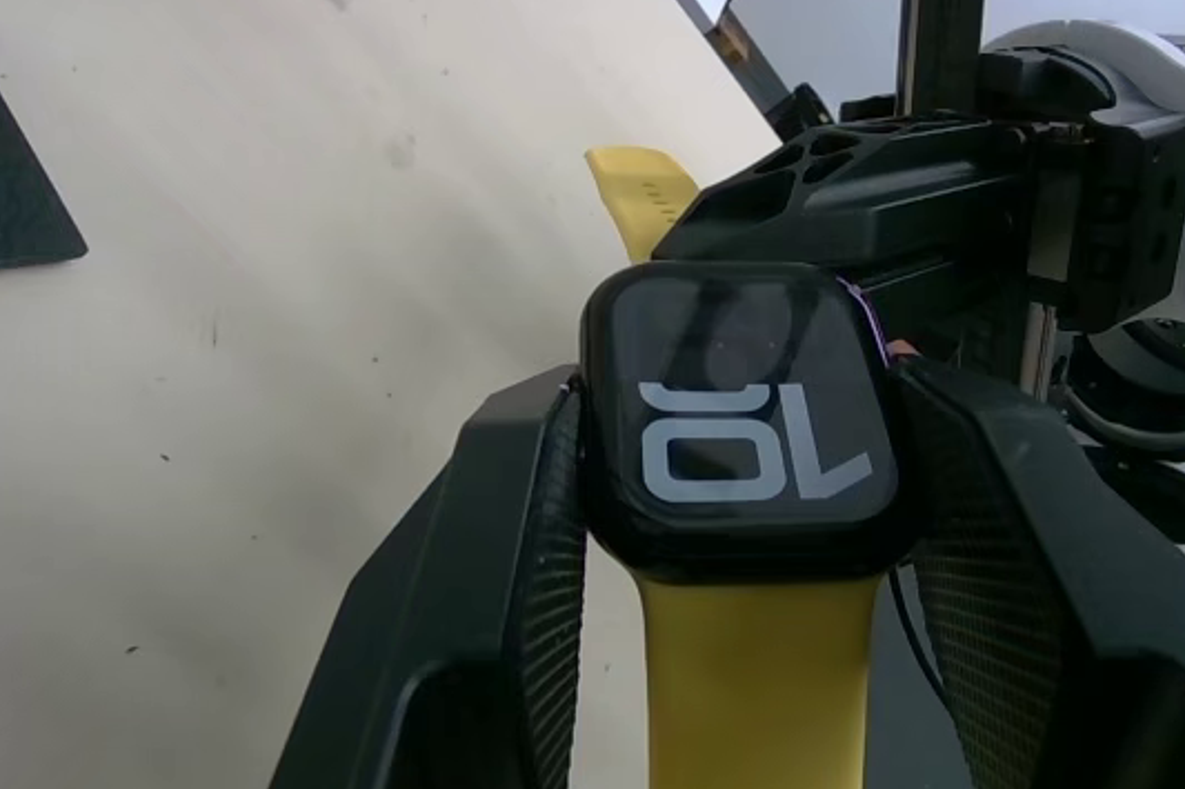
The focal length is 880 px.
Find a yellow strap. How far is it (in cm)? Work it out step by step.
Location: (757, 670)
Edges: (651, 707), (866, 709)
Apparent size = √((866 − 651)² + (709 − 707)²) = 215 px
Physical size ≈ 2.3 cm
Distance = focal length × physical size / apparent size = 880 × 2.3 / 215 = 9.4 cm
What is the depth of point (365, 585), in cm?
6.5
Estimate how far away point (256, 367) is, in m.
0.169
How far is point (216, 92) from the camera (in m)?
0.200
